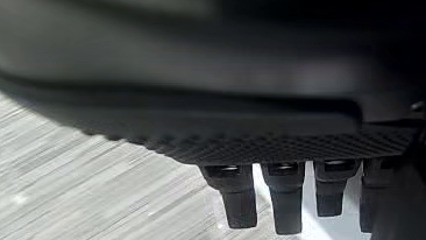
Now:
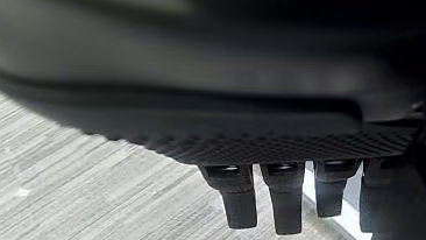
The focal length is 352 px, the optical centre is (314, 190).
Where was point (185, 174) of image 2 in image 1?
[184, 195]
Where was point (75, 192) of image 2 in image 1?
[72, 204]
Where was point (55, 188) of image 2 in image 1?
[52, 197]
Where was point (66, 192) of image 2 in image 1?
[64, 203]
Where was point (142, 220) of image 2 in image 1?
out of view
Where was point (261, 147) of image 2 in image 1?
on the gripper
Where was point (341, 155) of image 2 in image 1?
on the gripper
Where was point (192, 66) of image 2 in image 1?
on the gripper
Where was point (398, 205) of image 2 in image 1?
on the gripper
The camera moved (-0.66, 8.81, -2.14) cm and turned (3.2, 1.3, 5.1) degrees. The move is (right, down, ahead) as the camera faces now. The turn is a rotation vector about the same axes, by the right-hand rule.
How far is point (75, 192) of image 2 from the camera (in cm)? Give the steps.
In image 1: (72, 204)
Lens distortion: small
Corrected for the turn = (72, 204) rotated by (-3.2, -1.3, -5.1) degrees = (62, 246)
Shift in y = 246 - 192 = 54 px
Pixels from centre = 246 - 190 = 56 px
Depth = (focal length × move down - pixels from centre × move ahead) / shift = (352 × 8.81 - 56 × (-2.14)) / 54 = (3101.12 - (-119.84)) / 54 = 3220.96 / 54 = 59.6 cm
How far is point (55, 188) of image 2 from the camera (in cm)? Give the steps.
In image 1: (52, 197)
Lens distortion: small
Corrected for the turn = (52, 197) rotated by (-3.2, -1.3, -5.1) degrees = (41, 241)
Shift in y = 241 - 188 = 53 px
Pixels from centre = 241 - 190 = 51 px
Depth = (focal length × move down - pixels from centre × move ahead) / shift = (352 × 8.81 - 51 × (-2.14)) / 53 = (3101.12 - (-109.14)) / 53 = 3210.26 / 53 = 60.6 cm
